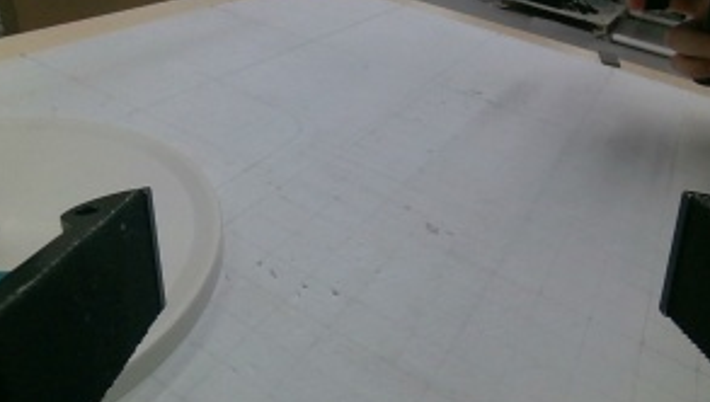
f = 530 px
Is distance camera to the surface at [245, 265] smaller than 30 cm? Return a boolean.
Answer: true
What's the as-the-crow-flies distance from the surface at [621, 98] to the surface at [418, 95]? Use a full sentence.
Answer: Between the surface at [621, 98] and the surface at [418, 95], the distance is 20.9 cm.
Which one is deeper in the image, the surface at [117, 383] or the surface at [306, 226]? Use a full sentence.
Answer: Seen from the camera, of the surface at [306, 226] and the surface at [117, 383] the further one is the surface at [306, 226].
Which of the surface at [621, 98] and the surface at [335, 182] is the camera farther from? Use a full sentence.
Answer: Checking the surface at [621, 98] against the surface at [335, 182], the farther from the camera turns out to be the surface at [621, 98].
